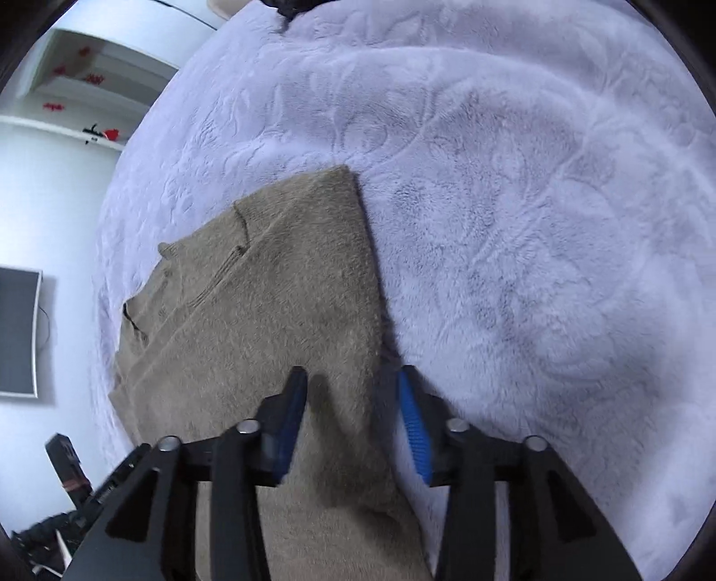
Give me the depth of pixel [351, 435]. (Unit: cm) The depth is 10.2 cm.
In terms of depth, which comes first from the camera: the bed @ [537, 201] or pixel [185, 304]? Closer: the bed @ [537, 201]
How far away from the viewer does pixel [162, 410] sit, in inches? Around 7.5 in.
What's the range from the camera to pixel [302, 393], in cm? It's roughly 10.0 cm from the lens.
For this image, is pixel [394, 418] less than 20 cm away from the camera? yes
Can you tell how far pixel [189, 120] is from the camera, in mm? 266 mm from the camera.
